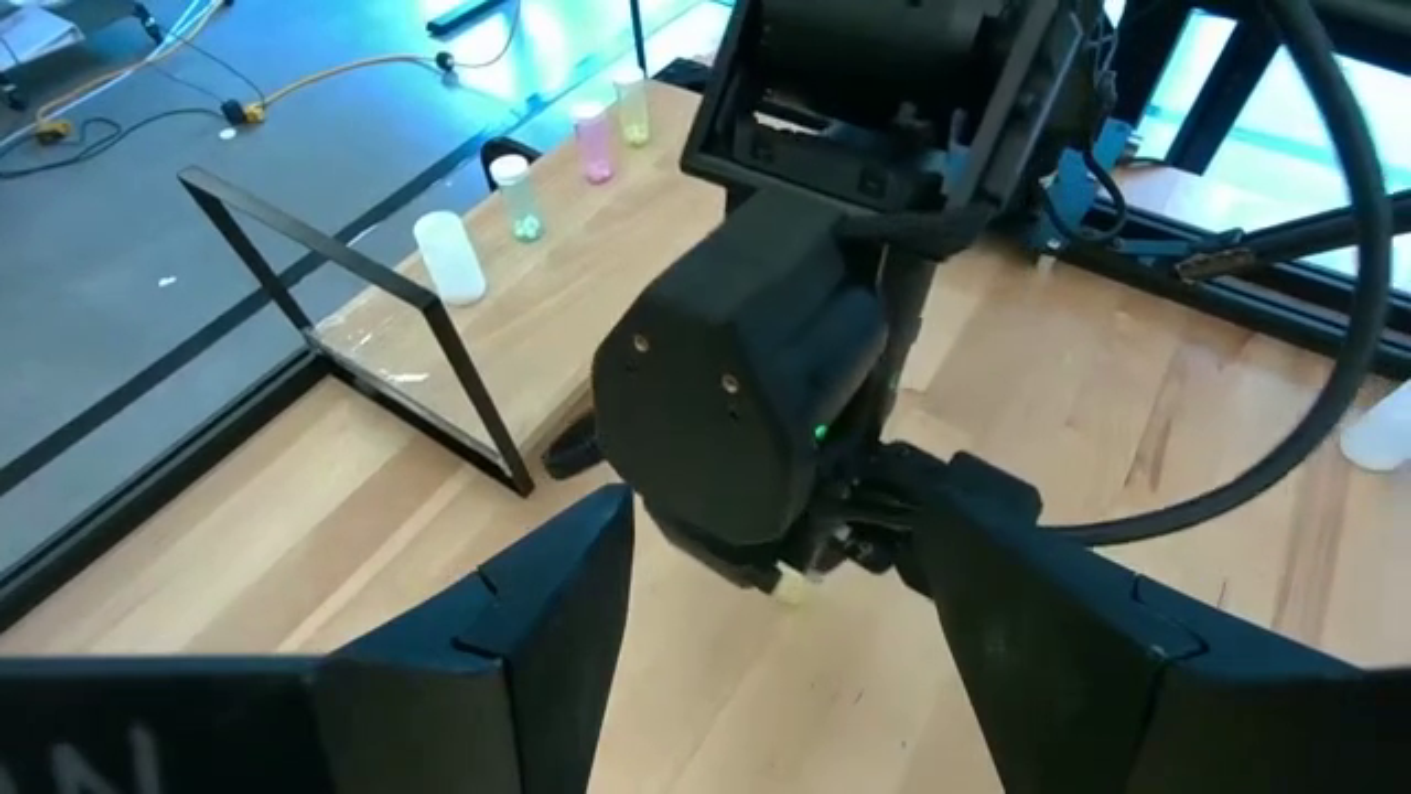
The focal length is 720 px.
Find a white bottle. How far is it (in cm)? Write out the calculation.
Pixel: (444, 241)
Edge pixels: (431, 212), (468, 302)
Apparent size = √((468 - 431)² + (302 - 212)²) = 97 px
Real size ≈ 6.6 cm
Depth = focal length · real size / apparent size = 720 · 6.6 / 97 = 49.0 cm
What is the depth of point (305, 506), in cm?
46.9
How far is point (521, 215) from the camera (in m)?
0.55
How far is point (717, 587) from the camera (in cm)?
42.6
